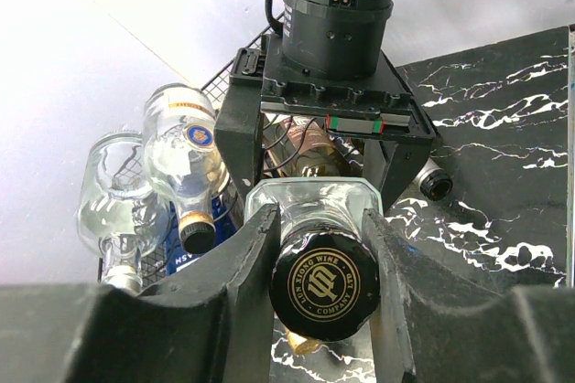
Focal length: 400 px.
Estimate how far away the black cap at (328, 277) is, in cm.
10.4
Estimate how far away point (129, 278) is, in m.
0.35
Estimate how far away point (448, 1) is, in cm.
49.9
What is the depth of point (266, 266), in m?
0.10
